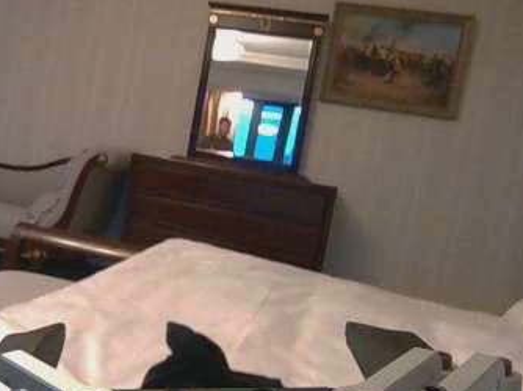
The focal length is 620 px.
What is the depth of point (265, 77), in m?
3.784
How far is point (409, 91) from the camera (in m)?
3.633
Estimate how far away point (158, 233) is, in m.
3.465
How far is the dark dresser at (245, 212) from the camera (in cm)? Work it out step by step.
Actual size ~ 110.6 cm
Opposite edges: (129, 196), (329, 224)
Size in the image = sqrt((329 - 129)**2 + (224 - 196)**2) = 202 px
Distance = focal length * actual size / size in the image = 620 * 110.6 / 202 = 339.5 cm
